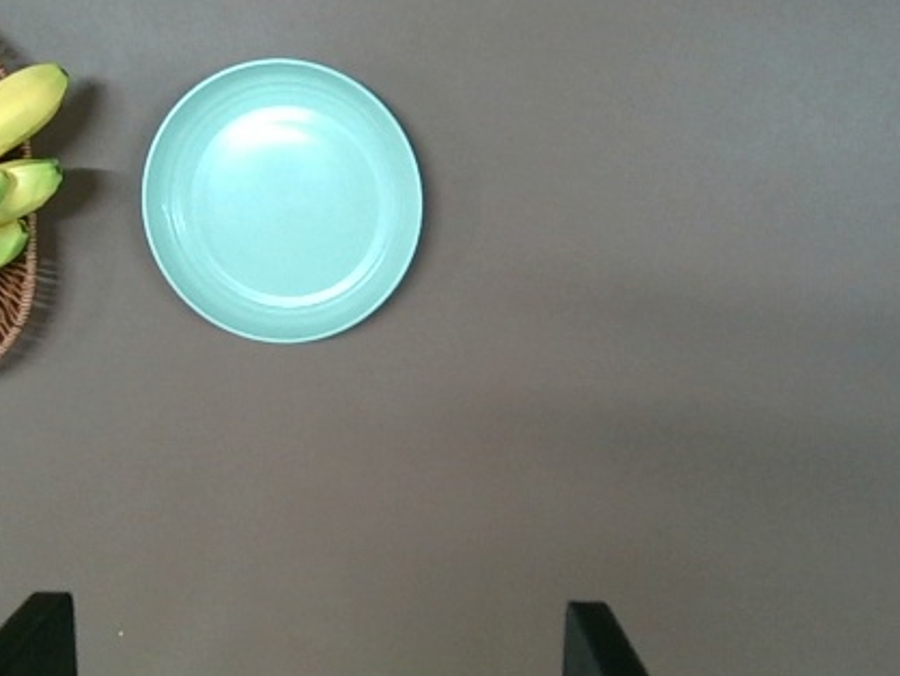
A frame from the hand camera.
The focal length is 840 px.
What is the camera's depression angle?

76 deg

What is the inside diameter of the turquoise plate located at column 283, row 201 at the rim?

19cm

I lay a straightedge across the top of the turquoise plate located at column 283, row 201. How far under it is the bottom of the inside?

2cm

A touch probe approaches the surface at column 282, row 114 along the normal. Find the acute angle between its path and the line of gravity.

6 deg

